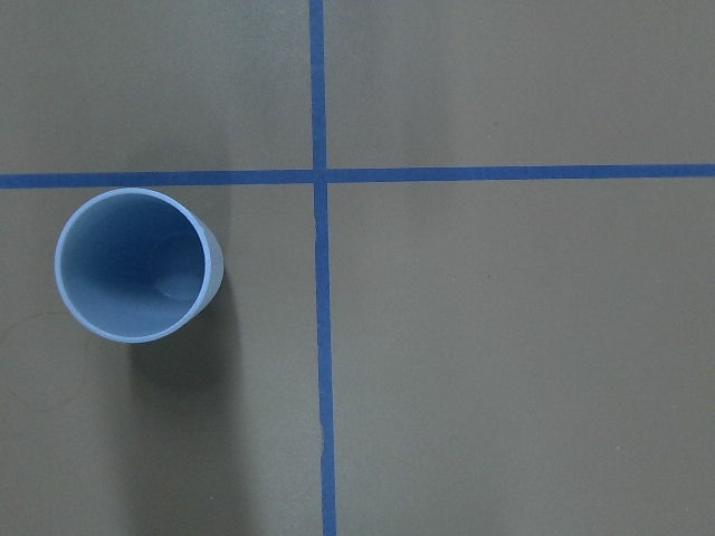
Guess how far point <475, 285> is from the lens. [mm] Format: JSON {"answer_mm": 390}
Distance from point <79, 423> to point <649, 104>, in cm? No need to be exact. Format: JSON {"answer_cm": 49}
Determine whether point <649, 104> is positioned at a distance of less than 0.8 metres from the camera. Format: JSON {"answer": true}
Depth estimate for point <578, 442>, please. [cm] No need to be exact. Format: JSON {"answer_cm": 40}
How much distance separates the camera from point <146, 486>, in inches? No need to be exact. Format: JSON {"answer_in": 15}
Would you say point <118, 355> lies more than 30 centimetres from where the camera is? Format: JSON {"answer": true}
